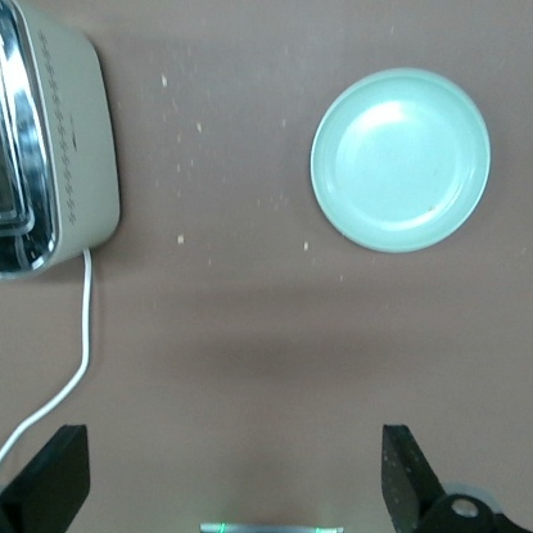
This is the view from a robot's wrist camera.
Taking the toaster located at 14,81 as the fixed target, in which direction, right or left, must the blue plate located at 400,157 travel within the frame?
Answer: left
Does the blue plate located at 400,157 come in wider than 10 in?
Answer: no
